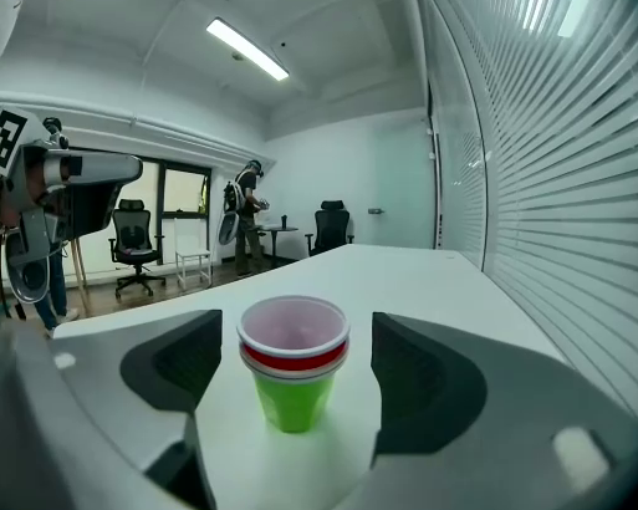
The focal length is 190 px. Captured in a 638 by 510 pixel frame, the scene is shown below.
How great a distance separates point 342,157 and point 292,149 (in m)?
1.104

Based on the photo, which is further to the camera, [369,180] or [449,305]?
[369,180]

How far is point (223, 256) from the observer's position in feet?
11.496

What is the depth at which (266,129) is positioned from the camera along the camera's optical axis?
3529 mm

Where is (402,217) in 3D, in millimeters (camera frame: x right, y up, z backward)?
(1200, 511, -2592)

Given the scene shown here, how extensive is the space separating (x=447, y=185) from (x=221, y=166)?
357.6 centimetres

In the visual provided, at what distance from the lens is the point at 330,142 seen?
114.79 inches

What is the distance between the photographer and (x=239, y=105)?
110.31 inches

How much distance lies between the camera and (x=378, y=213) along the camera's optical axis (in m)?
2.675

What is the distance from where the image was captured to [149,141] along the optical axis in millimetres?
1724

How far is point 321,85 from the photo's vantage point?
2759 millimetres

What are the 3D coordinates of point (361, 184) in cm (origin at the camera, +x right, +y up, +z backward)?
(67.8, 107.3, -279.4)

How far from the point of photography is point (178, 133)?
1.830 meters

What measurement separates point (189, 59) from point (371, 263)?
12.509 ft

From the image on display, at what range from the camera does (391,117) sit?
7.782 ft

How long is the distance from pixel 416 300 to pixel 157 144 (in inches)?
131.54

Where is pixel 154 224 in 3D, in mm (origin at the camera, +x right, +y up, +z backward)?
(-2707, 411, -2421)

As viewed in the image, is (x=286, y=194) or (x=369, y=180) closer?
(x=369, y=180)

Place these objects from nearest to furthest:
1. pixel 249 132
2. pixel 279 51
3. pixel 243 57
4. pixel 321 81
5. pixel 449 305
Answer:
pixel 449 305 < pixel 243 57 < pixel 279 51 < pixel 321 81 < pixel 249 132

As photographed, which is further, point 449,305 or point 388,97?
point 388,97

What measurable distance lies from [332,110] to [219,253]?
11.415ft

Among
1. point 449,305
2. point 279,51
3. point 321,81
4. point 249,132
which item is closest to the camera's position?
point 449,305

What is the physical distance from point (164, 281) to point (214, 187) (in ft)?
6.575
